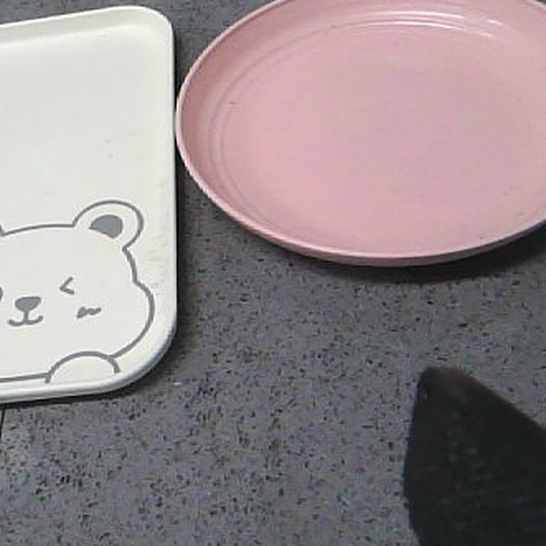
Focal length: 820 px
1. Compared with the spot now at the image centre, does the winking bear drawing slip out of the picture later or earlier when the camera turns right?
earlier
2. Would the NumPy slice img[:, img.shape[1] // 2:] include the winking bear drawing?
no
